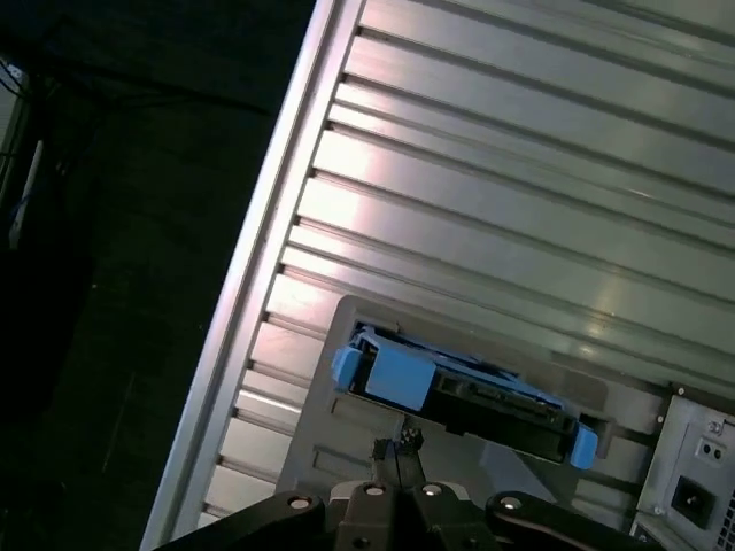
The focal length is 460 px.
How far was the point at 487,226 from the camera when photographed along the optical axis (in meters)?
0.354

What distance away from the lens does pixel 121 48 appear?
120.2 centimetres

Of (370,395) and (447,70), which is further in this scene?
(447,70)

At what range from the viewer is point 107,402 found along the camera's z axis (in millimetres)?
1180

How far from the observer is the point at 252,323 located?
358 millimetres

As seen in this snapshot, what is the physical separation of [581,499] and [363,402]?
0.188 metres

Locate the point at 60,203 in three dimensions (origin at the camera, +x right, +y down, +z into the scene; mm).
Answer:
(-746, -191, 1100)

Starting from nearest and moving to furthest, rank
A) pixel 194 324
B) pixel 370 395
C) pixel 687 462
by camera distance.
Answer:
pixel 370 395 < pixel 687 462 < pixel 194 324

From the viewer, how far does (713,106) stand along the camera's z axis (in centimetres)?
34.9

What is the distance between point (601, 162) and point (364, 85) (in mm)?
195

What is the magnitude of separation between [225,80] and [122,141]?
316mm

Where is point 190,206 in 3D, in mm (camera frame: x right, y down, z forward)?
(-457, -197, 1180)

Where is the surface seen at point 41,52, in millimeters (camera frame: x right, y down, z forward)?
(-612, -434, 851)

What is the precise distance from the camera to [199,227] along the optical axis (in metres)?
1.178

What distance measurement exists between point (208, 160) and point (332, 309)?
0.971 meters

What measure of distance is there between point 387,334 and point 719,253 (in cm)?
26.8

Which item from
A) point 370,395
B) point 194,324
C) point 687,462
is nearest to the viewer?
point 370,395

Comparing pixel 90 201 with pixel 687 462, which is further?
pixel 90 201

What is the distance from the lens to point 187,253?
3.866 ft

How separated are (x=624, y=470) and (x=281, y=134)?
14.70 inches

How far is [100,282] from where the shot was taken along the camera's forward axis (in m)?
1.183

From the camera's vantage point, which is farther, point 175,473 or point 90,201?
point 90,201

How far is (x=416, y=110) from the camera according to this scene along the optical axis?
35.7 centimetres
